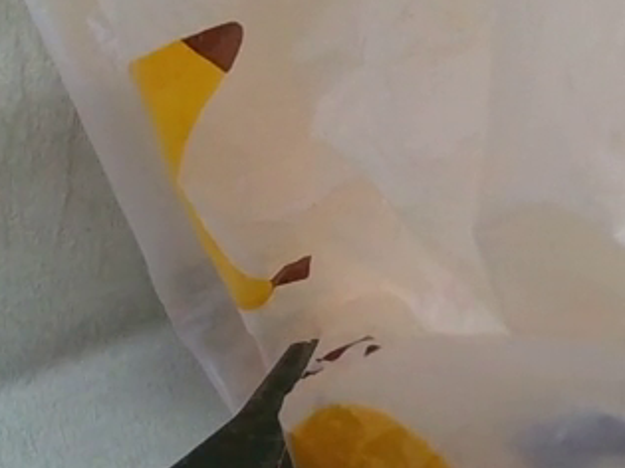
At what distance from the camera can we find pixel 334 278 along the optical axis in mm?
145

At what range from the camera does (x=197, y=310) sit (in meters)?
0.17

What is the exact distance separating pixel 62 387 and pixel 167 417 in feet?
0.08

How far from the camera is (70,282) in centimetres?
15.6

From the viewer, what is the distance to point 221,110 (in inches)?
5.62

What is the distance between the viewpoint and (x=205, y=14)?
0.14 meters

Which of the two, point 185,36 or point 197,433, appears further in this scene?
point 197,433

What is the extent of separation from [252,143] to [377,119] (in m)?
0.02

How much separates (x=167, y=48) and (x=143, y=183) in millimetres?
26

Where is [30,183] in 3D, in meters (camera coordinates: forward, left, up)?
(0.146, 0.047, 0.009)

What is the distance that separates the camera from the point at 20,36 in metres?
0.14

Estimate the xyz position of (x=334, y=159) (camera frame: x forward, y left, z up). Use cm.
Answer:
(14.4, -0.4, 1.3)

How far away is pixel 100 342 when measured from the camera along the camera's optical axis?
164 mm

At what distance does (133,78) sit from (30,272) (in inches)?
1.56

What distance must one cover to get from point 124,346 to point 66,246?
2.4 centimetres

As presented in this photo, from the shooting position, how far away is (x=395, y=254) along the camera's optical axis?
0.14m

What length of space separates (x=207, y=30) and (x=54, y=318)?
0.195 ft

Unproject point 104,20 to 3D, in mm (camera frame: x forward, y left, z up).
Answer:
(138, 33, 34)

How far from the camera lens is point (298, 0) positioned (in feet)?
0.46

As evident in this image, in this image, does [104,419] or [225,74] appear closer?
[225,74]
